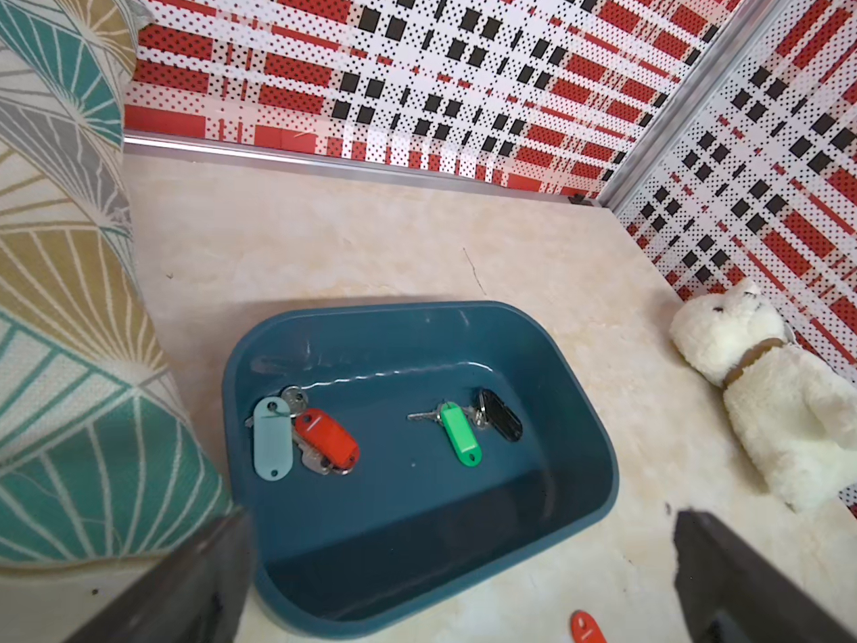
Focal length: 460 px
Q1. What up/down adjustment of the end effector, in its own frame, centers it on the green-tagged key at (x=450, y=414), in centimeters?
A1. down by 16.2 cm

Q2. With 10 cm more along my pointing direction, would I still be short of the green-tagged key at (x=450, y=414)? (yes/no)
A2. yes

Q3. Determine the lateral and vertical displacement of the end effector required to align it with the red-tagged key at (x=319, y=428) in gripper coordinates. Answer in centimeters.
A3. left by 9.2 cm, down by 13.1 cm

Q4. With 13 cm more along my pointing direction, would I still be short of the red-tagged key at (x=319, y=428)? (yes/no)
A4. yes

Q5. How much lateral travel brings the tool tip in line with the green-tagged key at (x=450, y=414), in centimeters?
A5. left by 0.7 cm

